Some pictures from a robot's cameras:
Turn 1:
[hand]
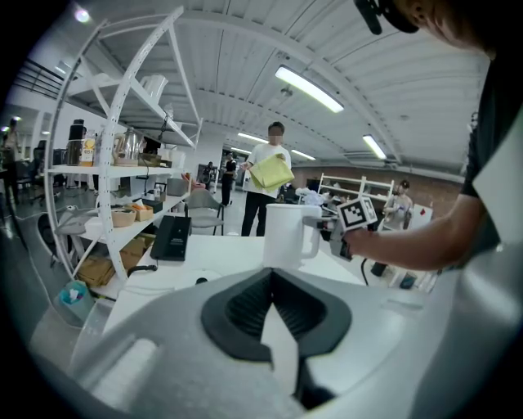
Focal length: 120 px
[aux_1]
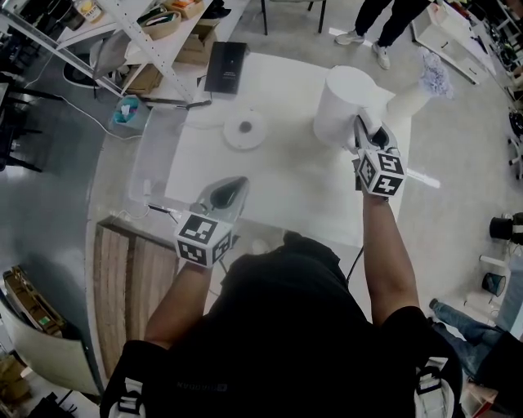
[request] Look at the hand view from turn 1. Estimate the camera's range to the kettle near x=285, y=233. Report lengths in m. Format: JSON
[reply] {"value_m": 0.38}
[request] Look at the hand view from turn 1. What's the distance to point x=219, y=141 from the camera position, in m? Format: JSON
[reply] {"value_m": 4.58}
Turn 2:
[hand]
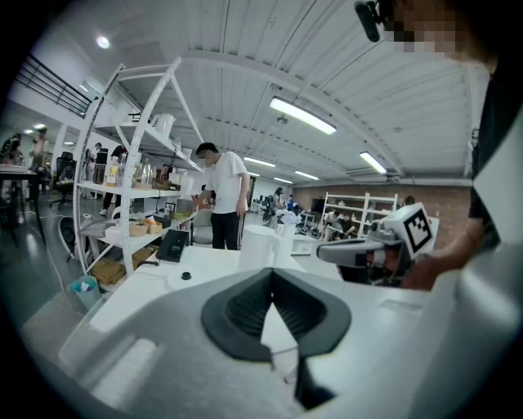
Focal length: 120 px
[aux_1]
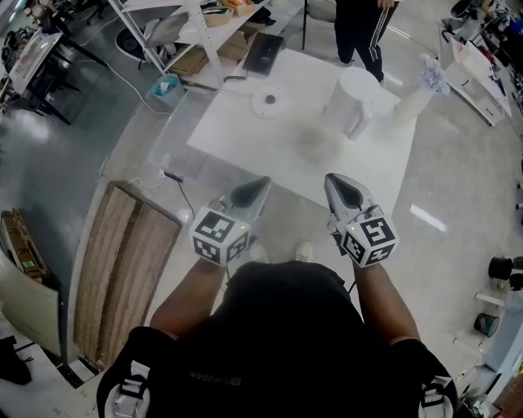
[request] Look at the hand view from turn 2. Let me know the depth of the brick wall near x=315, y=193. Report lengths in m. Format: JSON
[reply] {"value_m": 5.62}
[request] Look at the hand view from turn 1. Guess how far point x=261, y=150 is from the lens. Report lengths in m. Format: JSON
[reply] {"value_m": 1.52}
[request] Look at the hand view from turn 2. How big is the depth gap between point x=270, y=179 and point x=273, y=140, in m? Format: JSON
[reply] {"value_m": 1.52}
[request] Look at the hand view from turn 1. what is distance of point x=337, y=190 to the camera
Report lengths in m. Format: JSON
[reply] {"value_m": 4.44}
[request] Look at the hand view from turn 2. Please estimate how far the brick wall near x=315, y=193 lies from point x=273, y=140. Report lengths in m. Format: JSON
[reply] {"value_m": 3.45}
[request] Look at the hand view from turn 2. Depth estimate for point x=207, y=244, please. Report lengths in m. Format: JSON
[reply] {"value_m": 1.45}
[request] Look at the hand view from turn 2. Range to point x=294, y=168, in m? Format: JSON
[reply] {"value_m": 4.83}
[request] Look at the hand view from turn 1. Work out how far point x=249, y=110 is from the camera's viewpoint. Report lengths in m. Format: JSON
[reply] {"value_m": 2.53}
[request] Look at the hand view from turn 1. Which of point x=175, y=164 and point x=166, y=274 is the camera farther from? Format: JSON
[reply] {"value": "point x=175, y=164"}
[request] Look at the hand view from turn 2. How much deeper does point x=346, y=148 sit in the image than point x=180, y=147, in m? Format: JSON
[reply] {"value_m": 1.72}
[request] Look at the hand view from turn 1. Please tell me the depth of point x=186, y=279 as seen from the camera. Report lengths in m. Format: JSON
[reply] {"value_m": 0.27}
